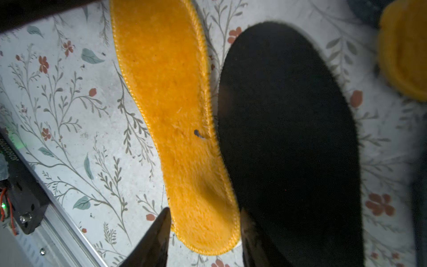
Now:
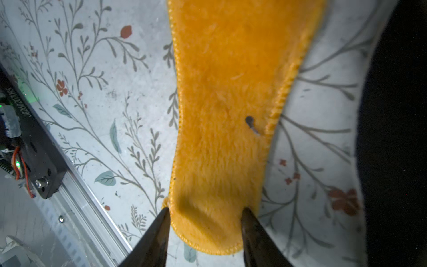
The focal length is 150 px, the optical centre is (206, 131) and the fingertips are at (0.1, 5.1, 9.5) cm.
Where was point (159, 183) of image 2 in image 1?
[123, 198]
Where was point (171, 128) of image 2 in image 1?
[127, 154]
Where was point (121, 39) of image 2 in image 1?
[89, 97]
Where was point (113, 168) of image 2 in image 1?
[87, 193]
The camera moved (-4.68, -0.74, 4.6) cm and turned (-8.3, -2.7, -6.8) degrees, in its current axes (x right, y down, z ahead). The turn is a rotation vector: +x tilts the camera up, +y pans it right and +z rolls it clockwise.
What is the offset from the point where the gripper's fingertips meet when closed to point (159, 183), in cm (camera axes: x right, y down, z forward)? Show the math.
Same point in image 1: (123, 198)
Lens distortion: small
Corrected for the turn = (123, 198) rotated by (8.3, 2.7, 6.8) degrees = (130, 163)
Shift in x = 130 - 159 = -29 px
Pixels from centre = 130 - 206 = -76 px
Depth = (focal length * move right - pixels from centre * move ahead) / shift = (150 * (-4.68) - (-76) * 4.6) / (-29) = (-702 - (-349.6)) / (-29) = -352.4 / (-29) = 12.2 cm
Right of the camera ≈ -3.8 cm
Down from the camera ≈ 3.9 cm
From the fingertips = (right, down, depth) - fingertips = (-3.8, 3.9, 12.2) - (0.1, 5.1, 9.5) = (-3.9, -1.2, 2.7) cm
Is that point where the fingertips would close? no
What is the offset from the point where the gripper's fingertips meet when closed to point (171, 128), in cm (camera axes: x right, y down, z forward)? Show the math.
Same point in image 1: (127, 154)
Lens distortion: small
Corrected for the turn = (127, 154) rotated by (8.3, 2.7, 6.8) degrees = (136, 123)
Shift in x = 136 - 171 = -35 px
Pixels from centre = 136 - 206 = -70 px
Depth = (focal length * move right - pixels from centre * move ahead) / shift = (150 * (-4.68) - (-70) * 4.6) / (-35) = (-702 - (-322)) / (-35) = -380 / (-35) = 10.9 cm
Right of the camera = (x - centre x) * depth / focal length = (171 - 206) * 10.9 / 150 = -2.5 cm
Down from the camera = (y - centre y) * depth / focal length = (128 - 131) * 10.9 / 150 = -0.2 cm
From the fingertips = (right, down, depth) - fingertips = (-2.5, -0.2, 10.9) - (0.1, 5.1, 9.5) = (-2.6, -5.3, 1.4) cm
Is that point where the fingertips would close? no
